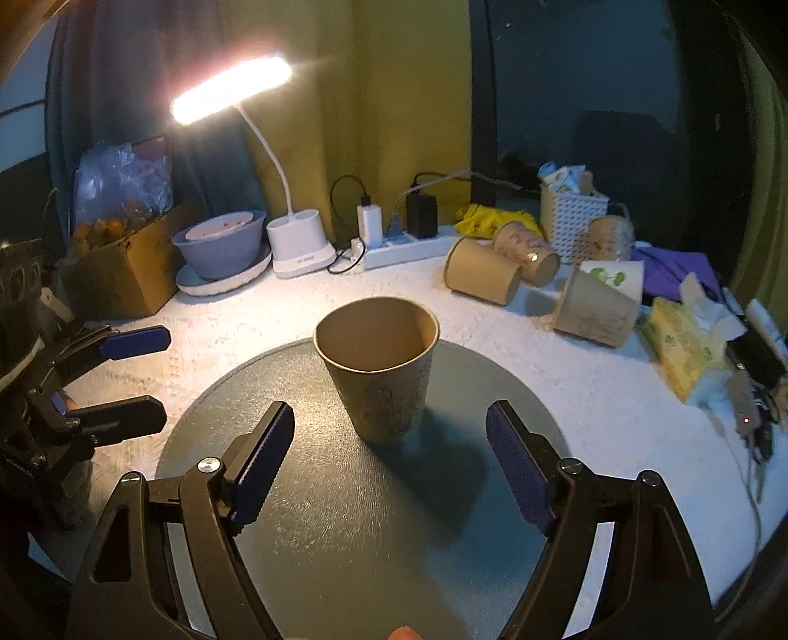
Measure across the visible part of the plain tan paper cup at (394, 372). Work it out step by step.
Physical size ~ 9.3 cm
Opposite edges: (360, 300), (419, 423)
Size in pixels = sqrt((419 - 360)**2 + (423 - 300)**2) = 136 px
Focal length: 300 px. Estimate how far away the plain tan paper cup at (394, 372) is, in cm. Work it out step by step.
Distance = focal length * physical size / size in pixels = 300 * 9.3 / 136 = 20.5 cm
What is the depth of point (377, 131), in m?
0.405
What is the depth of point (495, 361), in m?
0.268
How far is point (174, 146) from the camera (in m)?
0.399
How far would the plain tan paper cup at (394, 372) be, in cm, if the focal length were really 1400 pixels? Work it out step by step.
Distance = focal length * physical size / size in pixels = 1400 * 9.3 / 136 = 95.7 cm
